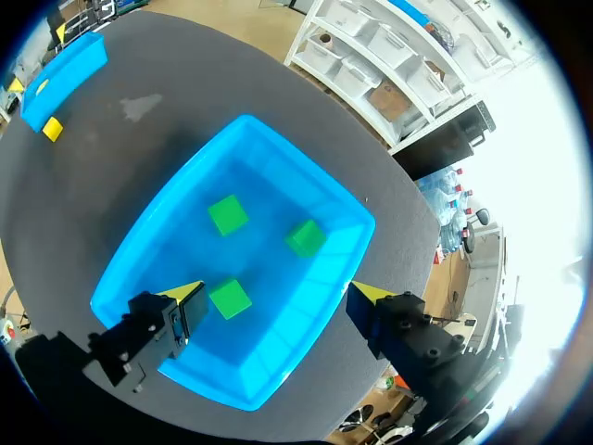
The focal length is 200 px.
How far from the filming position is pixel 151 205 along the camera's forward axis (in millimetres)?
120

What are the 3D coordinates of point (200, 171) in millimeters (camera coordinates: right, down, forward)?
(-74, -39, 157)

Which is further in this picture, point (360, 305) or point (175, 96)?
point (175, 96)

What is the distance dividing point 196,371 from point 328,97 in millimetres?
419

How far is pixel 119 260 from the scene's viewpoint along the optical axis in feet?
0.34

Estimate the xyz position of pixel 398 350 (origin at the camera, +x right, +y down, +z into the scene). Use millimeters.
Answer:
(42, 50, 51)

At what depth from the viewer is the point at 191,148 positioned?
0.686ft

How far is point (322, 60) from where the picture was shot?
1083 mm

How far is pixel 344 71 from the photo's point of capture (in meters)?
1.07

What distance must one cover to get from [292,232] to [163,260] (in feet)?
0.46

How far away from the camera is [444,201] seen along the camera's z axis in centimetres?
101.6

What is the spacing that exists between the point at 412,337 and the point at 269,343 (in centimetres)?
16.0

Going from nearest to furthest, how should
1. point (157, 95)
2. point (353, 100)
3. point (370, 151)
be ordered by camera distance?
point (157, 95)
point (370, 151)
point (353, 100)

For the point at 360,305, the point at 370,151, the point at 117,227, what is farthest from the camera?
the point at 370,151

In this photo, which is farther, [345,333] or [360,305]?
[345,333]

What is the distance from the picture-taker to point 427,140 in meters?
1.09

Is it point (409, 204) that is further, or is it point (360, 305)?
point (409, 204)

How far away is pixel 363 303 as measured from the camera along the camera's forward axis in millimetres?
84

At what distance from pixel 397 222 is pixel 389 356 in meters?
0.28

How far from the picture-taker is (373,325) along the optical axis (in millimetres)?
73

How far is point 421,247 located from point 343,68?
4.421 ft

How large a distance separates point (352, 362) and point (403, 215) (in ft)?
0.83

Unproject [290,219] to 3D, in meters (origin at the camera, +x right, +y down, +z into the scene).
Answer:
(0.006, 0.003, 0.223)
